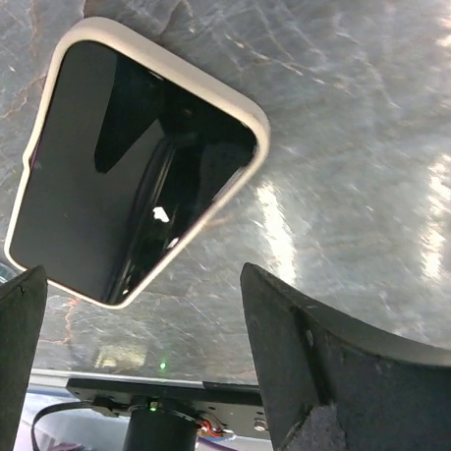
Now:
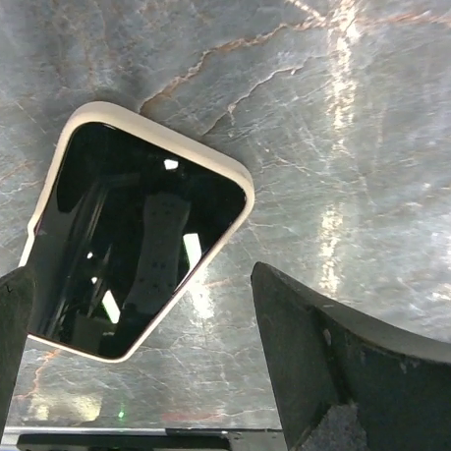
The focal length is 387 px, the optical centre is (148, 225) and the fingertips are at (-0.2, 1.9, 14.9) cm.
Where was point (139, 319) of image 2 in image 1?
[142, 264]
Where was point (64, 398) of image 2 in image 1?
[98, 345]
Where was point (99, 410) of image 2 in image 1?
[135, 359]
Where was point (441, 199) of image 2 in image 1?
out of view
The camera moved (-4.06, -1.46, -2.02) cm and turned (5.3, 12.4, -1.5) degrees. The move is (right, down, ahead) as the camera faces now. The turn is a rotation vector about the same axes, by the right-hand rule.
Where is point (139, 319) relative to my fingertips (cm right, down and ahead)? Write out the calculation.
In image 1: (142, 264)
Lens distortion: small
Corrected for the turn = (142, 264) rotated by (-5.3, -12.4, 1.5) degrees = (54, 301)
Disparity in x = 54 - 139 = -85 px
Pixels from centre = 54 - 148 = -94 px
Depth = (focal length · move right - pixels from centre · move ahead) / disparity = (387 · (-4.06) - (-94) · (-2.02)) / (-85) = (-1571.22 - 189.88) / (-85) = -1761.1 / (-85) = 20.7 cm
Right of the camera = (x - centre x) · depth / focal length = (139 - 148) · 20.7 / 387 = -0.5 cm
Down from the camera = (y - centre y) · depth / focal length = (319 - 225) · 20.7 / 387 = 5.0 cm
Offset = (right, down, depth) - fingertips = (-0.5, 5.0, 20.7) - (-0.2, 1.9, 14.9) = (-0.3, 3.1, 5.8) cm
Is that point where the fingertips would close? no
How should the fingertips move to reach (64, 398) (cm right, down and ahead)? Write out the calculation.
In image 1: (98, 345)
Lens distortion: small
Corrected for the turn = (98, 345) rotated by (-5.3, -12.4, 1.5) degrees = (1, 391)
Disparity in x = 1 - 64 = -63 px
Pixels from centre = 1 - 148 = -147 px
Depth = (focal length · move right - pixels from centre · move ahead) / disparity = (387 · (-4.06) - (-147) · (-2.02)) / (-63) = (-1571.22 - 296.94) / (-63) = -1868.16 / (-63) = 29.7 cm
Right of the camera = (x - centre x) · depth / focal length = (64 - 148) · 29.7 / 387 = -6.4 cm
Down from the camera = (y - centre y) · depth / focal length = (398 - 225) · 29.7 / 387 = 13.3 cm
Offset = (right, down, depth) - fingertips = (-6.4, 13.3, 29.7) - (-0.2, 1.9, 14.9) = (-6.2, 11.4, 14.8) cm
Is that point where the fingertips would close? no
